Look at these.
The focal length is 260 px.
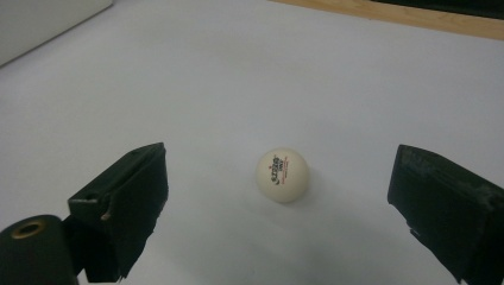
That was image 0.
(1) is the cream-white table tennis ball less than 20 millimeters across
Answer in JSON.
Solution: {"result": false}
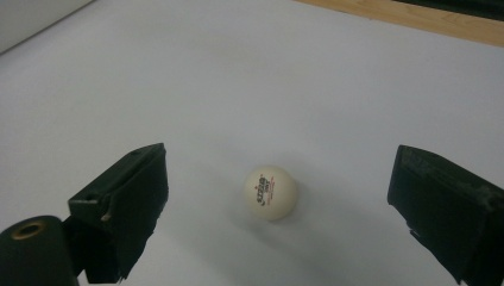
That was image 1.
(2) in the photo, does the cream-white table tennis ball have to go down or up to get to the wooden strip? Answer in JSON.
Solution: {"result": "up"}
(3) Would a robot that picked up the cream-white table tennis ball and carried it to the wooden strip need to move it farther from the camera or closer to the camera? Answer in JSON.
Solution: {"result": "farther"}
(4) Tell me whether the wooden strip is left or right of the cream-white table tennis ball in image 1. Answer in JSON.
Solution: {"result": "right"}
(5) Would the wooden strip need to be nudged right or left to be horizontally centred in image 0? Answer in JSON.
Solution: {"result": "left"}
